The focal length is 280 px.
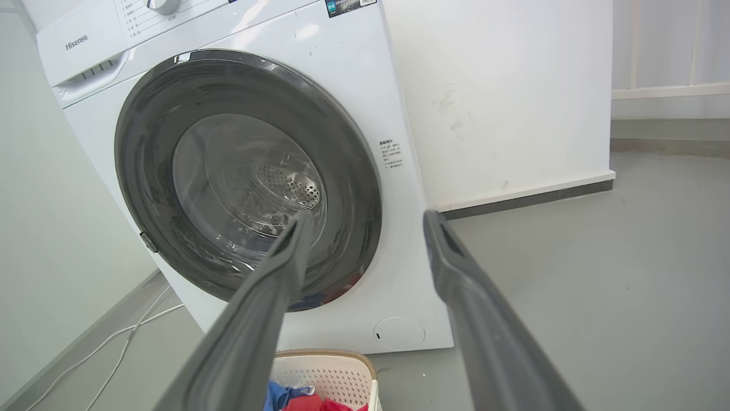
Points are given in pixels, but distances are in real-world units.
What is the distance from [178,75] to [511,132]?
38.64 inches

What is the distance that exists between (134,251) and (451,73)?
5.069 feet

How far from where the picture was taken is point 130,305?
4.017 ft

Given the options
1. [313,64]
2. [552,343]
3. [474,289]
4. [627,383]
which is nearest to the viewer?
[474,289]

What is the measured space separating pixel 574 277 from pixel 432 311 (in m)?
0.446

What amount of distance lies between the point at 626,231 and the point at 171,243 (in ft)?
3.942

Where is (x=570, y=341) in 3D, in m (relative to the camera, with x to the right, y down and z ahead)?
(0.453, 0.302, 0.594)

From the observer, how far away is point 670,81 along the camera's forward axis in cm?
117.1

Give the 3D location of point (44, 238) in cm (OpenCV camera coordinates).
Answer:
(-115.4, 13.4, 97.0)

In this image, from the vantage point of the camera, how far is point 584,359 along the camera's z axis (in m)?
0.553

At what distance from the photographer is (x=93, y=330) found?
106.9cm

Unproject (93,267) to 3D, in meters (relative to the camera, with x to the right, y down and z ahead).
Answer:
(-1.092, 0.266, 1.107)

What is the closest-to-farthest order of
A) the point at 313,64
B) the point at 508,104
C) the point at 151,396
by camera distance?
the point at 313,64, the point at 151,396, the point at 508,104

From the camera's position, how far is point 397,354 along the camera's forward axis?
690mm

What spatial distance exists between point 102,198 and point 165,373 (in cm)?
82.3

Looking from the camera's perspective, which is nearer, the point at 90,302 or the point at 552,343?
the point at 552,343

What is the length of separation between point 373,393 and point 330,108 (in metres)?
0.452

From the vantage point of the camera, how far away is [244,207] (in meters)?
0.585

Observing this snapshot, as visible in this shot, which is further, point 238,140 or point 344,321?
point 344,321

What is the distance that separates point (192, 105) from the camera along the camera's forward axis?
43.6 cm

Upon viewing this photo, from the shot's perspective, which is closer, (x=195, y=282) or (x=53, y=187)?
(x=195, y=282)

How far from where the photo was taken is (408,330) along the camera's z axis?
0.622 metres

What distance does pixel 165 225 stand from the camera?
0.549 metres
